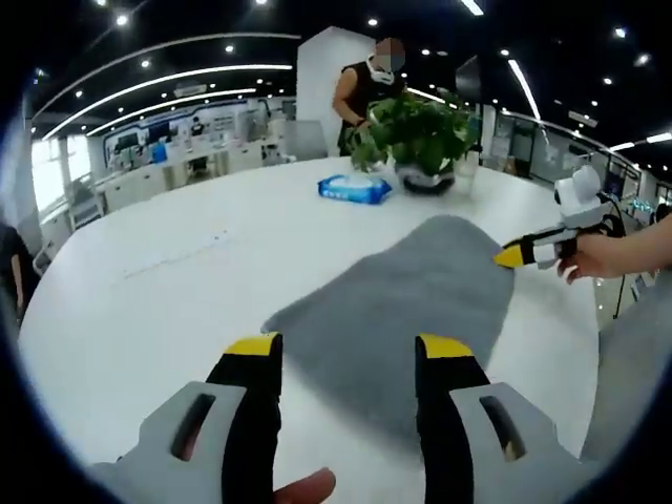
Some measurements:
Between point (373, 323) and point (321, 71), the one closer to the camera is point (373, 323).
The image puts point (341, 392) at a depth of 5.6 inches.
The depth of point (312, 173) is 30.8 inches.
